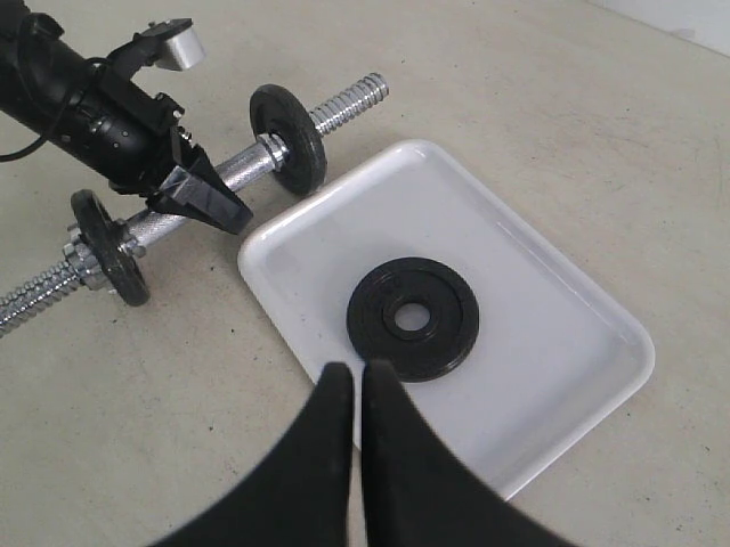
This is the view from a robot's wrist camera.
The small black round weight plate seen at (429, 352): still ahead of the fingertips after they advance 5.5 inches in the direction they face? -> Yes
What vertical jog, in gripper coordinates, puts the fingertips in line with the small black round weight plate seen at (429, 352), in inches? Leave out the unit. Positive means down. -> 4.8
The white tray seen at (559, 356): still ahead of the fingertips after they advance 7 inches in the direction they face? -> Yes
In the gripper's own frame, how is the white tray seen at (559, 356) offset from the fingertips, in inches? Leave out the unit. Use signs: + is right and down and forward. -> (5.3, 4.9, 8.8)
